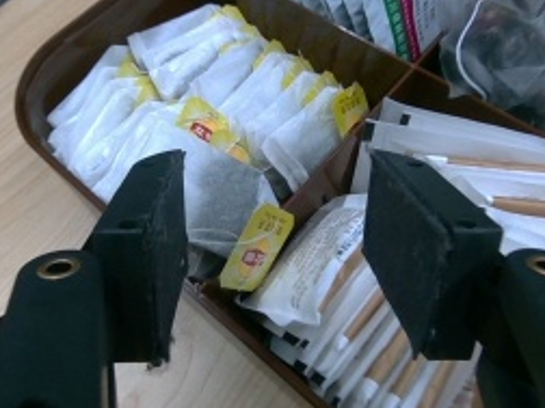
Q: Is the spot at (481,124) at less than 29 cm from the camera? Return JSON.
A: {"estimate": true}
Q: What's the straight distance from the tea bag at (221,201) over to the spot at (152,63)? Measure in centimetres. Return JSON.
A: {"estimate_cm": 9}
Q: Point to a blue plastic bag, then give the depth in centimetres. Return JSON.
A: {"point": null, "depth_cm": null}
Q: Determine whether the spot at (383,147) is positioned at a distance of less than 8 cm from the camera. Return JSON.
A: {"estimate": false}
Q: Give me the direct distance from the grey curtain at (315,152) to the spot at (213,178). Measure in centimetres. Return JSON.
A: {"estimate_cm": null}
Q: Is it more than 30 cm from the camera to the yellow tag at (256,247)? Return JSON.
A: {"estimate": false}
